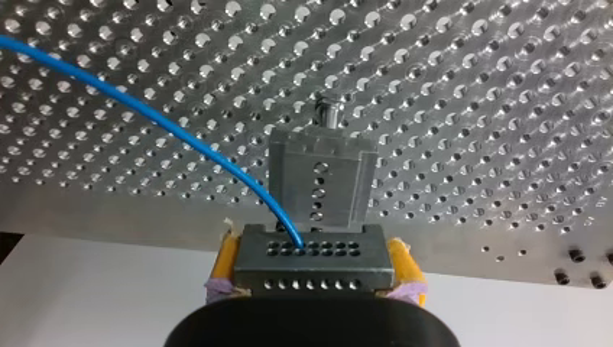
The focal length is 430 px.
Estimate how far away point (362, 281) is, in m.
0.109
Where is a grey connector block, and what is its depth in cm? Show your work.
Pixel: (323, 162)
Endpoints: (269, 174), (371, 180)
Size in pixels = sqrt((371 - 269)^2 + (180 - 174)^2) = 102 px
Actual size: about 4.3 cm
Depth = focal length * actual size / size in pixels = 430 * 4.3 / 102 = 18.1 cm
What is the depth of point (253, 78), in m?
0.278
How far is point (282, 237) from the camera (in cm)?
12.1
